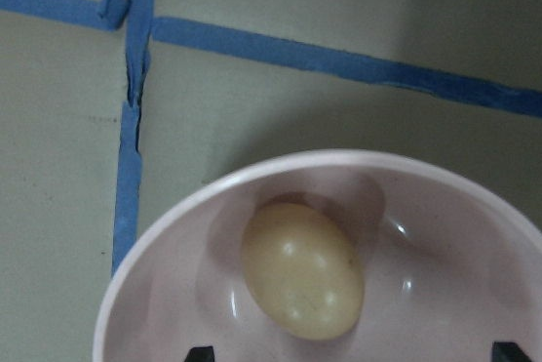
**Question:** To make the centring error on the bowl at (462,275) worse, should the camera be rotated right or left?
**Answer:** left

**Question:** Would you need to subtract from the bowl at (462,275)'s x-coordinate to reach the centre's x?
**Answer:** yes

